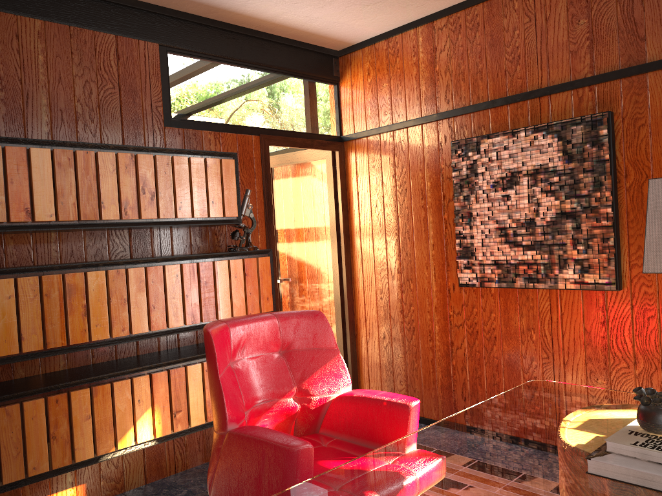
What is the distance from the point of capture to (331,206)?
13.7ft

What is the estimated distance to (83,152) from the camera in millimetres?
2550

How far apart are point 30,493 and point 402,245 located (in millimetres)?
2474

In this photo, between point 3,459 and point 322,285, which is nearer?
point 3,459

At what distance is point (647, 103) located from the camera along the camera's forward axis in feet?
8.80

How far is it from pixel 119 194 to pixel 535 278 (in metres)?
2.15

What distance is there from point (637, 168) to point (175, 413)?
8.28 feet

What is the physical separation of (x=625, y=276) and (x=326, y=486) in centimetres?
204

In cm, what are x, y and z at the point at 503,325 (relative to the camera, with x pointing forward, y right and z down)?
(329, 99, 45)

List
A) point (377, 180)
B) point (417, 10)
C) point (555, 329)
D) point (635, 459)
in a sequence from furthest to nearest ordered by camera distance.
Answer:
point (377, 180)
point (417, 10)
point (555, 329)
point (635, 459)

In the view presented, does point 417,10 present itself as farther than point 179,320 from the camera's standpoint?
Yes

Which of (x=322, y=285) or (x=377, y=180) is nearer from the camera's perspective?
(x=377, y=180)

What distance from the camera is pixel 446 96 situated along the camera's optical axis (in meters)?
3.48

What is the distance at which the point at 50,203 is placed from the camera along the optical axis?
8.04 ft

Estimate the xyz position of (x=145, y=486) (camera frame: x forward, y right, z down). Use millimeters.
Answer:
(3015, -974, 1256)

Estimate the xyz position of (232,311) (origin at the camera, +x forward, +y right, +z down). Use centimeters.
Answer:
(308, -53, 34)

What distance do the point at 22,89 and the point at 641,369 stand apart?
3228mm

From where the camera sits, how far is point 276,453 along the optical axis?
5.54ft

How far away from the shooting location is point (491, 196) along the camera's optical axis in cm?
322

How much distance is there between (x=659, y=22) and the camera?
2627 mm

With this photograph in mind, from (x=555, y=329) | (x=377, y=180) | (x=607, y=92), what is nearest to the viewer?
(x=607, y=92)

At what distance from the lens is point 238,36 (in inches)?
139

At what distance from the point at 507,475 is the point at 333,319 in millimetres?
2817
